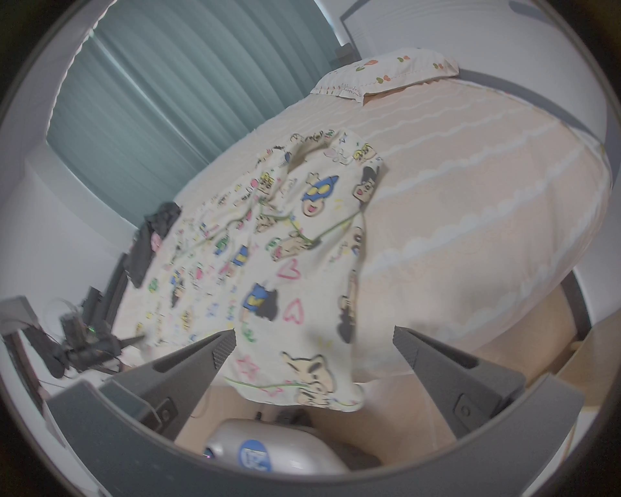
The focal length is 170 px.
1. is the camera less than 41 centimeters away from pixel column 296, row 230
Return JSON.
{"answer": true}
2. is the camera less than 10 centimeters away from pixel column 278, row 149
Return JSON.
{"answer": false}
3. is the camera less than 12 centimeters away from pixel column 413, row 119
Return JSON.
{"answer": false}
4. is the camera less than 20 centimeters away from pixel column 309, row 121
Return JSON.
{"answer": false}
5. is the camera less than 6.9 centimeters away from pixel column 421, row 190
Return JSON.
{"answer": false}
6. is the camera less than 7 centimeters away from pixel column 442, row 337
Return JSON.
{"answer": false}
